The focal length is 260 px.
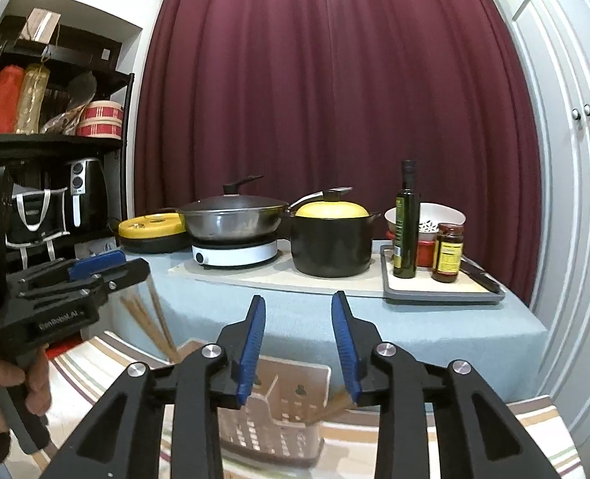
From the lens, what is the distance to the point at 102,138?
793 millimetres

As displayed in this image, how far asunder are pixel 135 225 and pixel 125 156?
478 mm

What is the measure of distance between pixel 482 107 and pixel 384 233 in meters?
0.63

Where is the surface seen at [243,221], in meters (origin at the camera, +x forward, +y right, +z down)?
(0.618, -0.127, -0.043)

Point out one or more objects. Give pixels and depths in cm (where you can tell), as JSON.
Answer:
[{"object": "beige slotted utensil basket", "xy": [278, 425], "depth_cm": 21.5}, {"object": "striped cloth", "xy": [536, 429]}]

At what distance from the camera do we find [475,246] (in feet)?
2.54

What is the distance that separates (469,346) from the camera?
36.2cm

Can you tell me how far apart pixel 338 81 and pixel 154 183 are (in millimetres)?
943

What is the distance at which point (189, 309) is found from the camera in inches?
21.63

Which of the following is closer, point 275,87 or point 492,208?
point 492,208

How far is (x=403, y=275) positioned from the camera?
21.45 inches

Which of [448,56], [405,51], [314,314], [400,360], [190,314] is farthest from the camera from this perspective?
[405,51]

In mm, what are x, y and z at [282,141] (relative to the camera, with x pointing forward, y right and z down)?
(953, -51, -385)

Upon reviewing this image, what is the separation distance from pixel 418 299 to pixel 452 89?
78.0cm

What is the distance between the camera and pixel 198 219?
2.011 ft

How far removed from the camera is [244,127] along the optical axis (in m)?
1.00

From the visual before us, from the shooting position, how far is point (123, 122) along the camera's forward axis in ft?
2.92

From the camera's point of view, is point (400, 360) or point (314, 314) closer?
point (400, 360)
